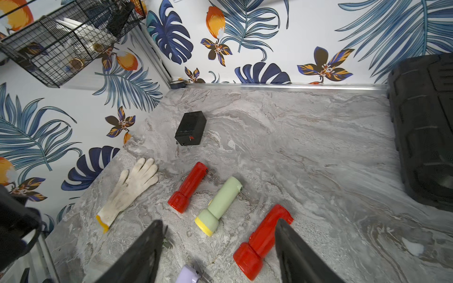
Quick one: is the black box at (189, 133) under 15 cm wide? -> Yes.
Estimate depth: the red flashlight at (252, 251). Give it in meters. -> 0.27 m.
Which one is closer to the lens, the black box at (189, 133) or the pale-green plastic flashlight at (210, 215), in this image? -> The pale-green plastic flashlight.
